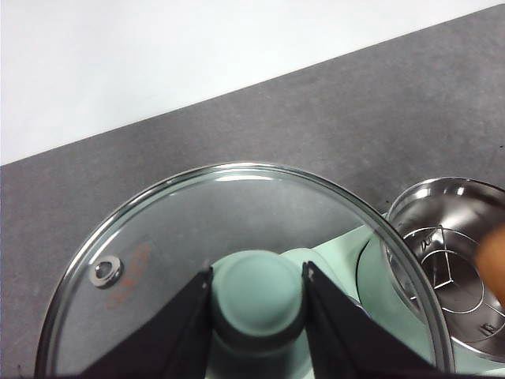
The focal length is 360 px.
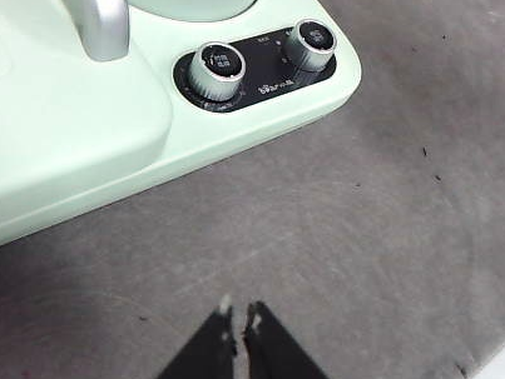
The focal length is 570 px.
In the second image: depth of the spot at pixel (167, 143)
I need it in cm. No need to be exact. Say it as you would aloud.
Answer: thirty-three centimetres
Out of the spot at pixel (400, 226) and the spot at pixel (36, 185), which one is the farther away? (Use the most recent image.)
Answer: the spot at pixel (400, 226)
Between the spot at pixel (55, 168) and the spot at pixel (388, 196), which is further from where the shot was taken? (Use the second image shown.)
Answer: the spot at pixel (388, 196)
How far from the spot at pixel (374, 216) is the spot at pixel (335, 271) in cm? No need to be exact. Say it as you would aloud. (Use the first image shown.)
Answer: twenty-one centimetres
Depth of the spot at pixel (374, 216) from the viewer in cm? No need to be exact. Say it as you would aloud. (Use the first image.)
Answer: seventeen centimetres
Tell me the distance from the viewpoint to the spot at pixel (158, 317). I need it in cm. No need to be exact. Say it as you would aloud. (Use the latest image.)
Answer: thirty-four centimetres
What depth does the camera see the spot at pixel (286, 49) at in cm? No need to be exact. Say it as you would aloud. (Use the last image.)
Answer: forty centimetres
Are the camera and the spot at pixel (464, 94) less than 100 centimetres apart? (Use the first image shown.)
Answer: yes
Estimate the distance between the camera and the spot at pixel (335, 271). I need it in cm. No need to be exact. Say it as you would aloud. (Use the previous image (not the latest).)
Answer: thirty-seven centimetres
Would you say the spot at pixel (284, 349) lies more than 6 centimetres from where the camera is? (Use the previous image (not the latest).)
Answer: yes
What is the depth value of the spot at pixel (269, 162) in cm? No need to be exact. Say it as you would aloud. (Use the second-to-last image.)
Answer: fifty-two centimetres
